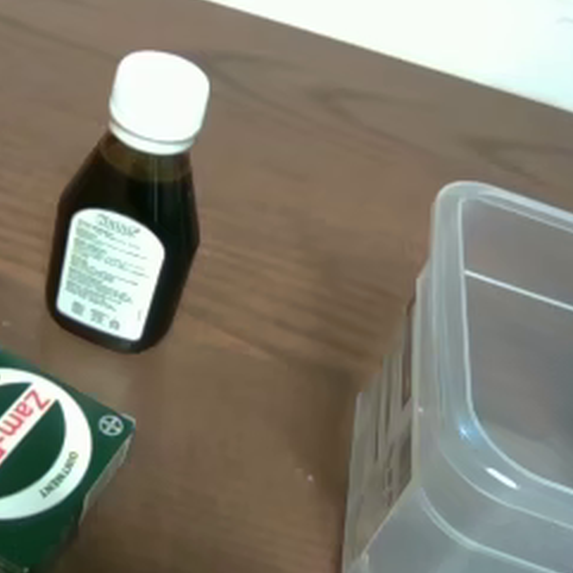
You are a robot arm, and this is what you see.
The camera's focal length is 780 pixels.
To protect a centred gripper from the white cap @ (160, 91), on which side should a bumper pad go, left or right?
left
Suppose you stand behind the camera facing the same way. Which shoulder, right or left, is the white cap @ (160, 91) closer to?
left
